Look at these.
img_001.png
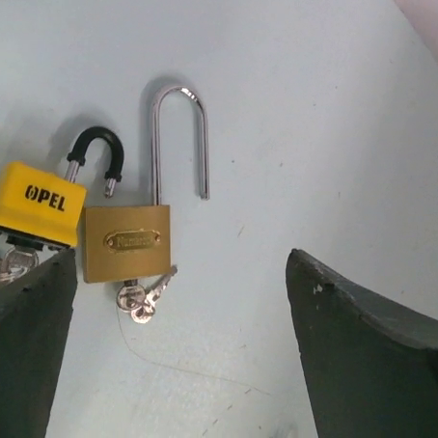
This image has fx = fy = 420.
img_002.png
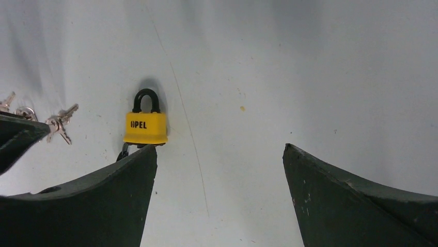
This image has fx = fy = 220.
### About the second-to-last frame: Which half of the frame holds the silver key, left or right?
Left.

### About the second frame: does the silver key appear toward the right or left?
Left.

